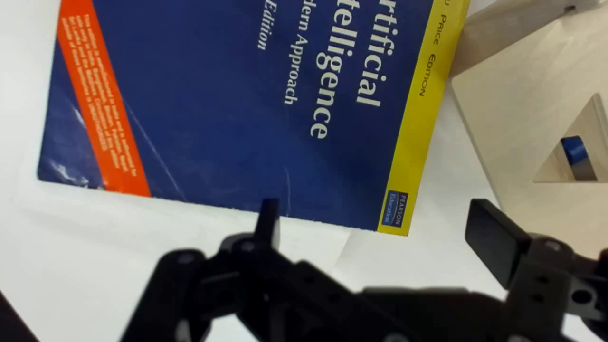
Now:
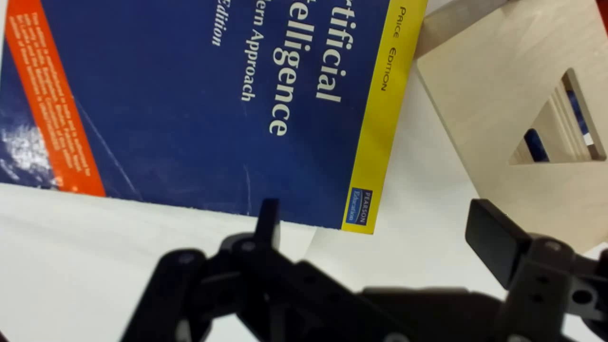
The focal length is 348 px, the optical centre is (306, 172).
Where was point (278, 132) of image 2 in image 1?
[319, 135]
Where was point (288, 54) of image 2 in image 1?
[331, 59]
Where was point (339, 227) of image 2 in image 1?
[375, 228]
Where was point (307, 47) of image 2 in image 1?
[349, 52]
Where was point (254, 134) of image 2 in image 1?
[295, 137]
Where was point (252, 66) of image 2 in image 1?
[296, 70]
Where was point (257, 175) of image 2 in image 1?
[296, 177]
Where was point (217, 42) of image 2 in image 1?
[263, 46]
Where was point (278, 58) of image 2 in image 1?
[321, 62]
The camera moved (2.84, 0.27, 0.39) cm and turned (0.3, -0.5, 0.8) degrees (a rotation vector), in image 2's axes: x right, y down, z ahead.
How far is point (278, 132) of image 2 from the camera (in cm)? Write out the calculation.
In image 1: (319, 135)
Lens distortion: small
With the camera's turn undone = (319, 135) rotated by (-0.3, 0.5, -0.8) degrees = (322, 137)
Shift in x = 322 − 278 = 44 px
Pixels from centre = 322 − 306 = 16 px
Depth = (focal length × move right − pixels from centre × move ahead) / shift = (348 × 2.84 − 16 × 0.39) / 44 = (988.32 − 6.24) / 44 = 982.08 / 44 = 22.3 cm
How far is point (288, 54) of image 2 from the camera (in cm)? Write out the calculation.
In image 1: (331, 59)
Lens distortion: small
With the camera's turn undone = (331, 59) rotated by (-0.3, 0.5, -0.8) degrees = (332, 61)
Shift in x = 332 − 288 = 44 px
Pixels from centre = 332 − 306 = 26 px
Depth = (focal length × move right − pixels from centre × move ahead) / shift = (348 × 2.84 − 26 × 0.39) / 44 = (988.32 − 10.14) / 44 = 978.18 / 44 = 22.2 cm
